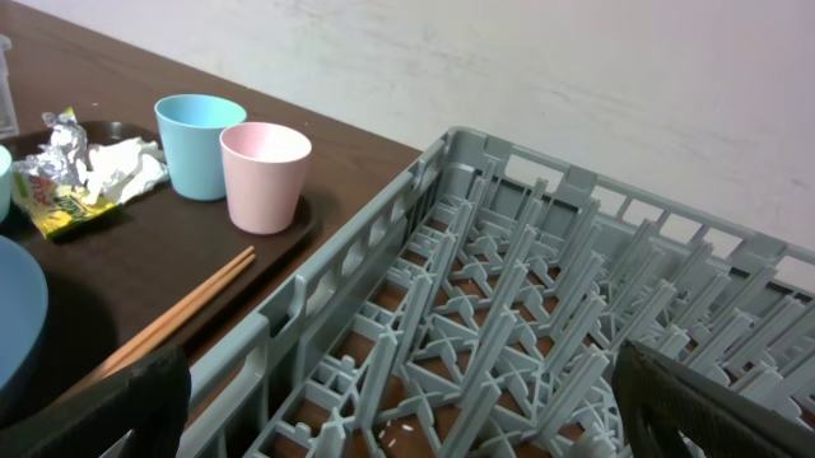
Direction to move the gripper sideways, toward the brown tray @ column 125, row 265: left.
From the camera's view, the hand is located, with respect to the cup @ column 196, row 116, on the right.
Vertical direction in the photo, the cup @ column 196, row 116 to the brown tray @ column 125, row 265: down.
